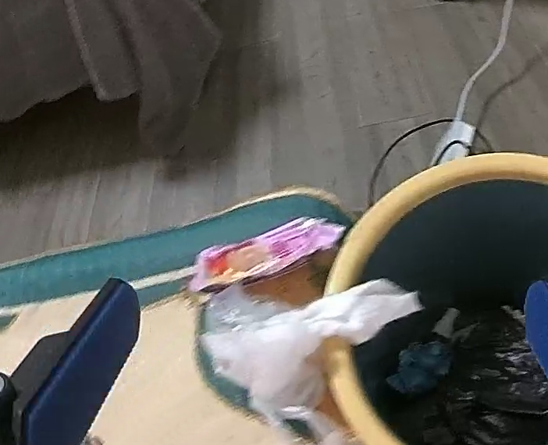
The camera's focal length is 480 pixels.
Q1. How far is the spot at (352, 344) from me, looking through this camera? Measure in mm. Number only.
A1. 306

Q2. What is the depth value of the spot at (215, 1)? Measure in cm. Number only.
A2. 108.1

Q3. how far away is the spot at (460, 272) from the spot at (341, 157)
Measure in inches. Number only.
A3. 13.3

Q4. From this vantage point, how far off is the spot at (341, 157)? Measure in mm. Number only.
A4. 730

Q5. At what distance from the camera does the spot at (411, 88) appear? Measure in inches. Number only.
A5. 30.2

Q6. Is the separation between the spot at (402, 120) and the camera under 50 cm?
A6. No

